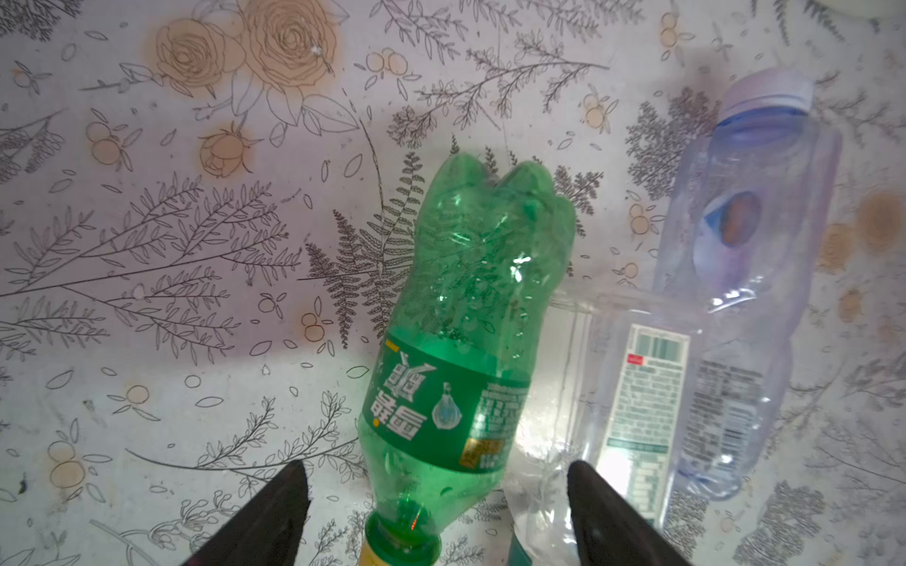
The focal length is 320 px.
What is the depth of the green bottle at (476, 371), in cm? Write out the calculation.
Physical size: about 5.4 cm
Opposite edges: (383, 345), (529, 387)
Size in the image = sqrt((529 - 383)^2 + (387 - 345)^2) = 152 px
Distance = focal length * physical size / size in the image = 320 * 5.4 / 152 = 11.4 cm
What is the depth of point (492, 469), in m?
0.109
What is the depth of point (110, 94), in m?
0.132
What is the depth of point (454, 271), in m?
0.110
